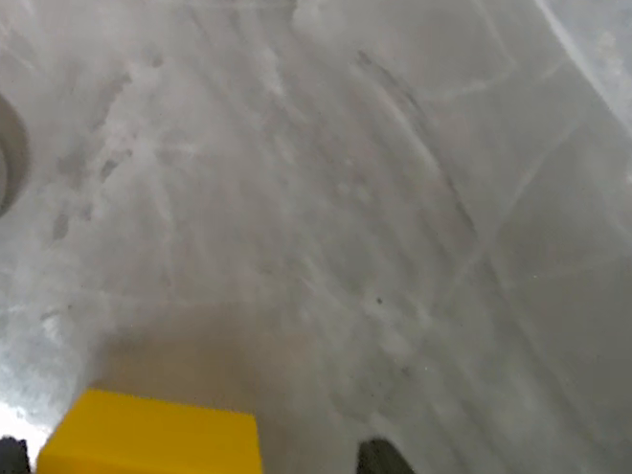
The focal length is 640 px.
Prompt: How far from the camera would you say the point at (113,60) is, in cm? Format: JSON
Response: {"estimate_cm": 11.5}

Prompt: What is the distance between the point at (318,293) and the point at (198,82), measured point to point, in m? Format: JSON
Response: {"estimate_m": 0.042}

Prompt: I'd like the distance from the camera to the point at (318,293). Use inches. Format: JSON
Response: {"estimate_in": 4.8}

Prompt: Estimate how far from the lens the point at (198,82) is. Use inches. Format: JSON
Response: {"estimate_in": 4.6}

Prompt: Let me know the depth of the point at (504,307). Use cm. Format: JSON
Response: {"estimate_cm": 12.8}

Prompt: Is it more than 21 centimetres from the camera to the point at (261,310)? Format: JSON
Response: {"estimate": false}

